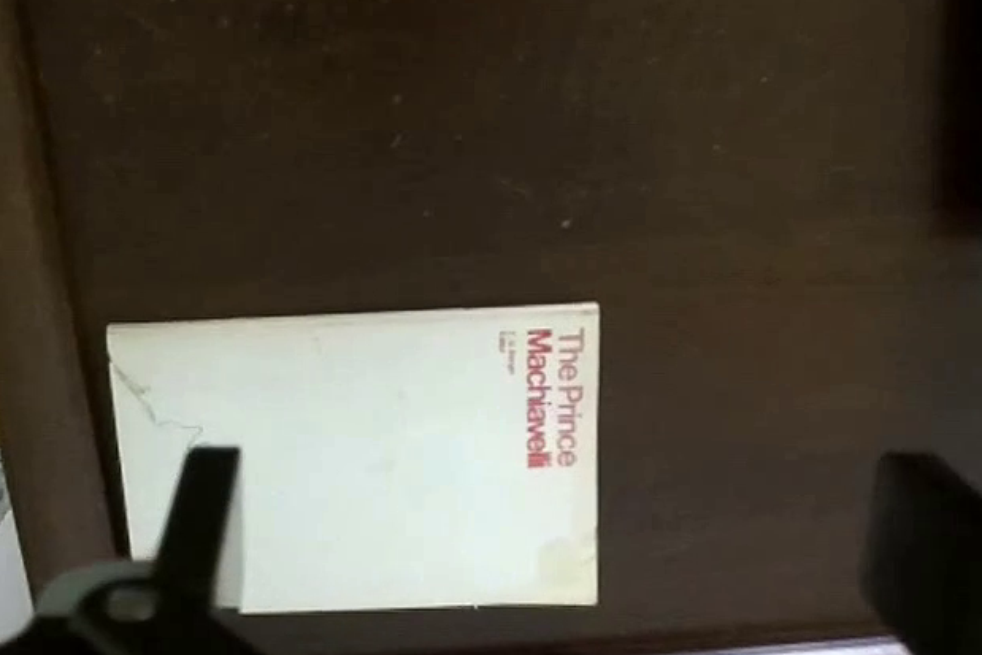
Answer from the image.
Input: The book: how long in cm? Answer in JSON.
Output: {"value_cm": 19.0}
